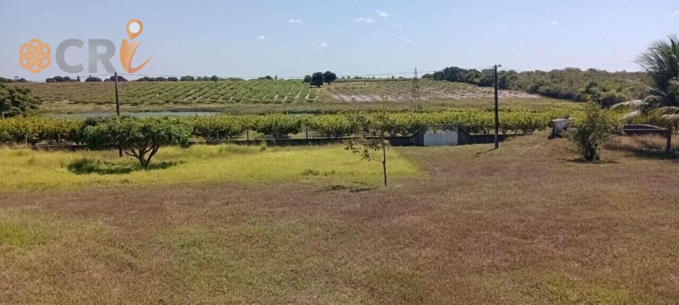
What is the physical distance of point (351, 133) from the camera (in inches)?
1262

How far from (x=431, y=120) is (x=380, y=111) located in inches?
632

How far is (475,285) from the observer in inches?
253

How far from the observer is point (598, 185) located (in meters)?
13.5

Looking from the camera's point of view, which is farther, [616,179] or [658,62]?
[658,62]

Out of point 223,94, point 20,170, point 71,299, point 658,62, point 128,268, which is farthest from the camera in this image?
point 223,94

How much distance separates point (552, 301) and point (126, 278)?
619cm

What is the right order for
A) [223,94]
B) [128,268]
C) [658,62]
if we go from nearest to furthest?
[128,268], [658,62], [223,94]

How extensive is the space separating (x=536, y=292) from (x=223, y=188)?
10.6 meters

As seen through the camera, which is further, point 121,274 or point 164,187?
point 164,187

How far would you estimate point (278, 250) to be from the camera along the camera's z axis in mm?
8055

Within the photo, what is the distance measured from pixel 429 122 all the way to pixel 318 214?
22.4 m

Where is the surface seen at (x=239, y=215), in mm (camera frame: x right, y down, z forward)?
(-2426, 1519, 10711)

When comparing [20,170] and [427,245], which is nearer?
[427,245]

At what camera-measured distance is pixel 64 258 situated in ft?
25.0

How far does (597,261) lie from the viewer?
7.23m

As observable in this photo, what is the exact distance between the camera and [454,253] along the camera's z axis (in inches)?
307

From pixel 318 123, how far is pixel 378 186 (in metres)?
16.9

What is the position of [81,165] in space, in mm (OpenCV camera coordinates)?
(-10873, 538, 18641)

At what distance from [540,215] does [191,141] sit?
23.8m

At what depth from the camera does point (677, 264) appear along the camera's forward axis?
6988 mm

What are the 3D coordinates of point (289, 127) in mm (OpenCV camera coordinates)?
(-3419, -1755, 30438)

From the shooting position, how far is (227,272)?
7.02m
